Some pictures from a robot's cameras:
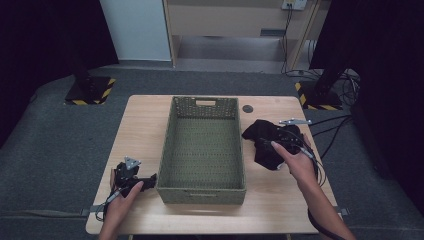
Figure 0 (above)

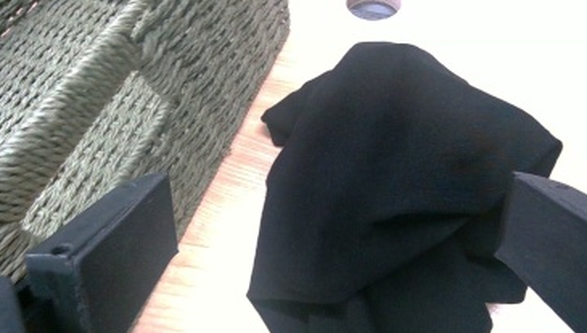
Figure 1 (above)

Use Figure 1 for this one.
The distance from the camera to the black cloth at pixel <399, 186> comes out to 5.2 inches.
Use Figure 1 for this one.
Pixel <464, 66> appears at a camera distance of 10.4 inches.
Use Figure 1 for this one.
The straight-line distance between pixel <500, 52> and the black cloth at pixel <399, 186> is 8.1 inches.
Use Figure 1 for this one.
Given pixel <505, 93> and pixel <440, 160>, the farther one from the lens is pixel <505, 93>.
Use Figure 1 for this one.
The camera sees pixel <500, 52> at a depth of 10.5 inches.
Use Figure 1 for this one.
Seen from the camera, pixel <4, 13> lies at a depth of 12.8 inches.
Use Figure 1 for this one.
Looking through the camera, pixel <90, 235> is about 2.5 inches away.
